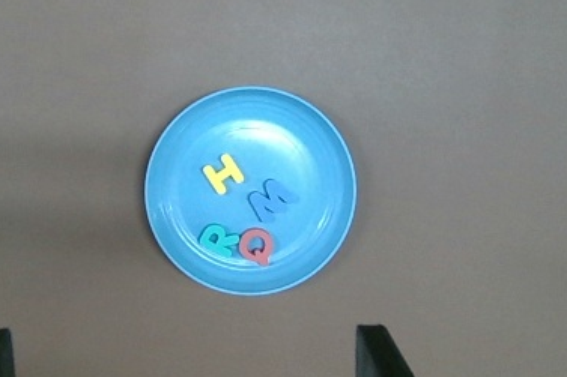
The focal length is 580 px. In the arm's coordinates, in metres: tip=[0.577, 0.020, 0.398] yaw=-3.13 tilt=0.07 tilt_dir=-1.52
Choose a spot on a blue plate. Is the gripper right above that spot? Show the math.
Blue plate: pixel (248, 183)
Where the gripper would land: (210, 166)
Gap right in the image ~ 0.036 m
Gap up in the image ~ -0.017 m
Image right, in the arm's axes = (cos(yaw), sin(yaw)) = (cos(-3.13), sin(-3.13)) = (-1.000, -0.012)
Image up, in the arm's axes = (-sin(yaw), cos(yaw)) = (0.012, -1.000)
Move = gap right * image right + gap up * image up = 0.036 * (-1.000, -0.012) + (-0.017) * (0.012, -1.000) = (-0.036, 0.017) m
Target = tip + move = (0.577, 0.020) + (-0.036, 0.017) = (0.541, 0.037) m
Distance to move = sqrt((-0.036)**2 + 0.017**2) = 0.040 m
Lined up (within 0.02 m)? 0.040 >= 0.02, so no
